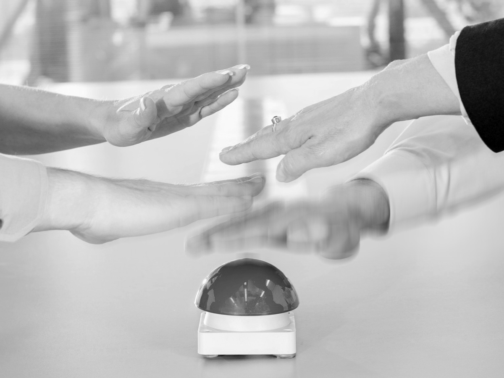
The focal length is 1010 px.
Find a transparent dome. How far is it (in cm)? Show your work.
Location: (247, 290)
Opposite edges: (198, 290), (295, 290)
Apparent size = 295 - 198 = 97 px
Physical size ≈ 9.1 cm
Distance from the camera = focal length * physical size / apparent size = 1010 * 9.1 / 97 = 94.8 cm
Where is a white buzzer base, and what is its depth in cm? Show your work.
Location: (247, 336)
Opposite edges: (197, 334), (295, 335)
Apparent size = sqrt((295 - 197)^2 + (335 - 334)^2) = 98 px
Physical size ≈ 8.9 cm
Distance from the camera = focal length * physical size / apparent size = 1010 * 8.9 / 98 = 91.7 cm
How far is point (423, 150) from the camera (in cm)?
109.8
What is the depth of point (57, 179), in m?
0.98
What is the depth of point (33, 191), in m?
0.96
